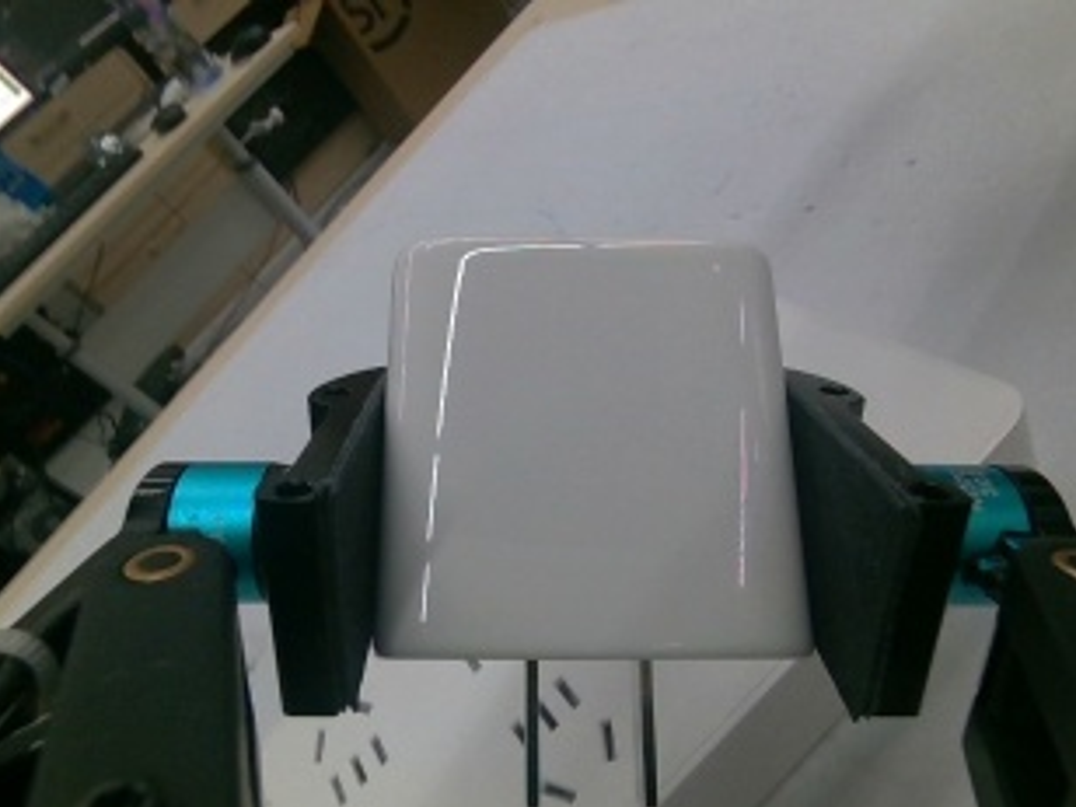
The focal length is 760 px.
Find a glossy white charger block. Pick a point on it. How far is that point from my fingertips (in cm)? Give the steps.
Where the fingertips would meet: at (575, 469), depth ≈ 11.4 cm
Glossy white charger block: at (588, 515), depth ≈ 7.4 cm
Forward = object depth - fingertip depth = 7.4 - 11.4 = -4.0 cm
Right of the fingertips ≈ -0.2 cm
Down from the fingertips ≈ 0.2 cm
Straight-line distance = √(forward² + right² + down²) = √((-4.0)² + (-0.2)² + 0.2²) = 4.0 cm
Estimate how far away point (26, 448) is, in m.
2.567
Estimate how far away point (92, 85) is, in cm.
222.4
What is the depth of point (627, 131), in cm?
36.3
